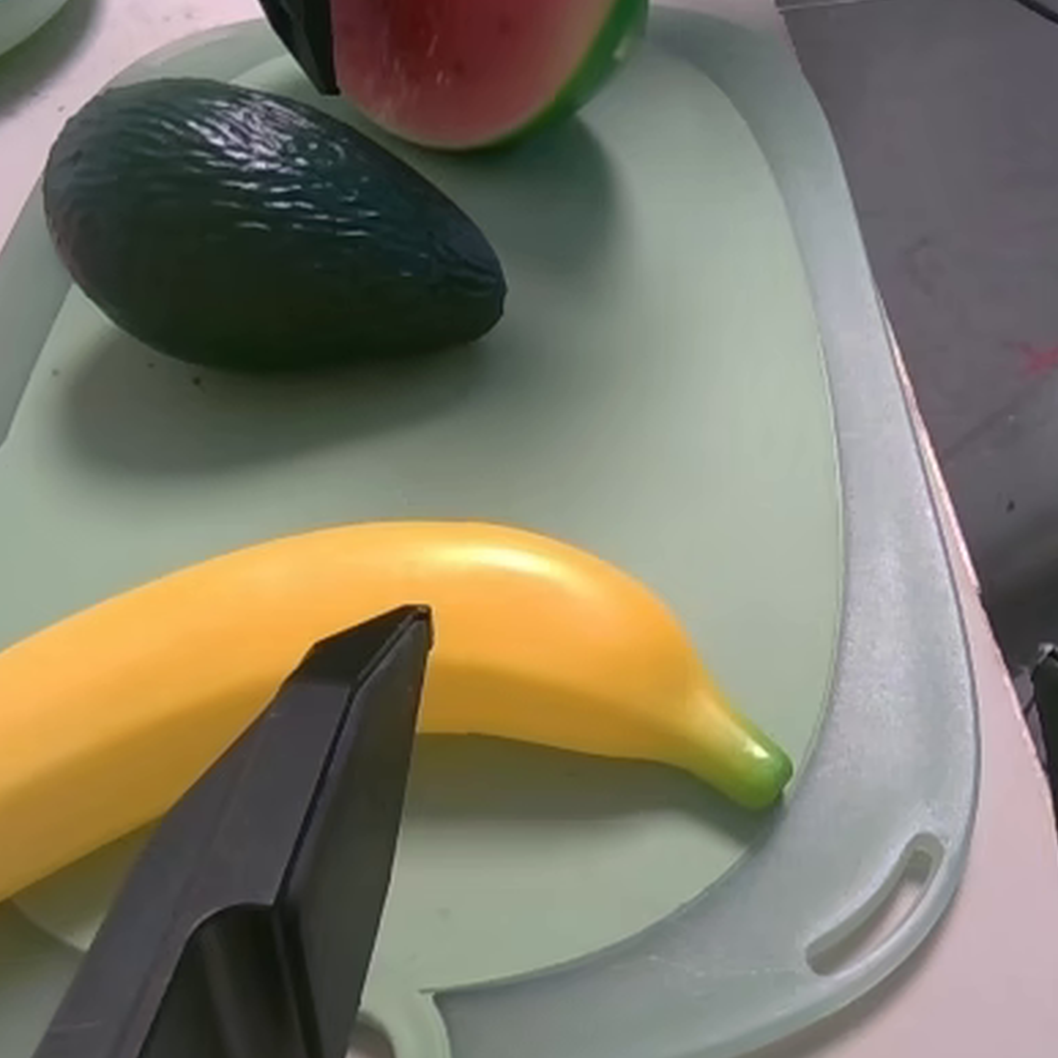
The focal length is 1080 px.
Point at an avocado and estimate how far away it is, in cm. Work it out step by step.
Position in the image: (274, 222)
Opposite edges: (41, 187), (506, 285)
Apparent size = √((506 - 41)² + (285 - 187)²) = 475 px
Actual size ≈ 9.8 cm
Distance from the camera = focal length · actual size / apparent size = 1080 · 9.8 / 475 = 22.3 cm
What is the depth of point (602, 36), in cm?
26.5
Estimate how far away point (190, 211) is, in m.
0.215
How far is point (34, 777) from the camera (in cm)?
15.9
